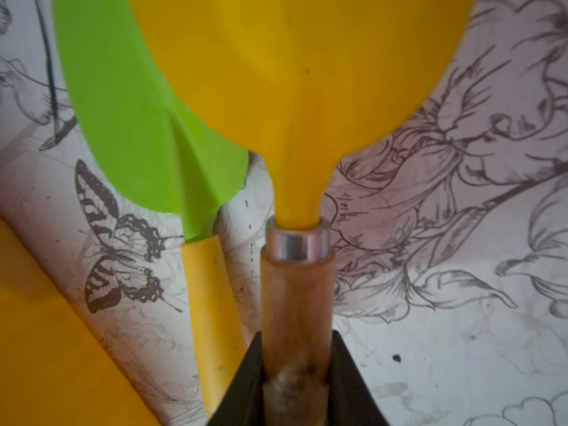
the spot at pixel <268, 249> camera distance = 6.2 cm
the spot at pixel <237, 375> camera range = 7.4 cm
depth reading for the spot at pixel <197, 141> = 10.4 cm
